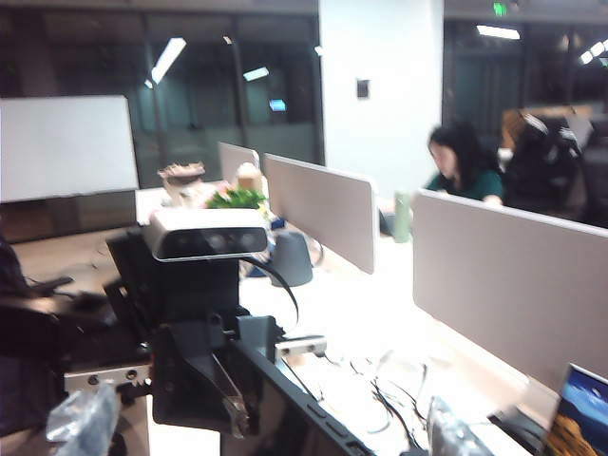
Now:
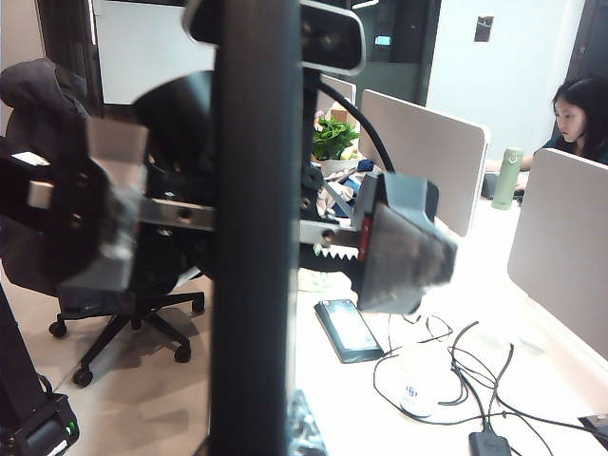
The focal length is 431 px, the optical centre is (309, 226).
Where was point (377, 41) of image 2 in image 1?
[272, 104]
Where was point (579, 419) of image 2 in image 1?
[488, 418]
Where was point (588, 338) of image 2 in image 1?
[484, 345]
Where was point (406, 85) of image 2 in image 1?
[305, 140]
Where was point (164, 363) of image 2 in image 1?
out of view
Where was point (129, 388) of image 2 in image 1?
out of view
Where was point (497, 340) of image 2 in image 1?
[411, 364]
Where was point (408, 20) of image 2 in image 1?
[297, 85]
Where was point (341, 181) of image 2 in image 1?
hidden
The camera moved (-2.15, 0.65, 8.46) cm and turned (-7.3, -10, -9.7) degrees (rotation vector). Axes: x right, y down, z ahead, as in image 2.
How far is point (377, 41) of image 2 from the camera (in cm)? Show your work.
Same point in image 1: (272, 104)
Lens distortion: small
With the camera's turn undone = (272, 104) rotated by (7.3, 10, 9.7) degrees = (374, 43)
Disparity in x = 374 - 377 = -3 px, too small to triangulate
Estimated depth ~ 459.4 cm
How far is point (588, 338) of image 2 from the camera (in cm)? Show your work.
Same point in image 1: (484, 345)
Lens distortion: small
With the camera's turn undone = (484, 345) rotated by (7.3, 10, 9.7) degrees = (551, 331)
Disparity in x = 551 - 588 = -37 px
Pixels from centre = 551 - 309 = 242 px
Depth = (focal length * move right - pixels from centre * move ahead) / disparity = (431 * (-2.15) - 242 * 8.46) / (-37) = (-926.65 - 2047.32) / (-37) = -2973.97 / (-37) = 80.4 cm
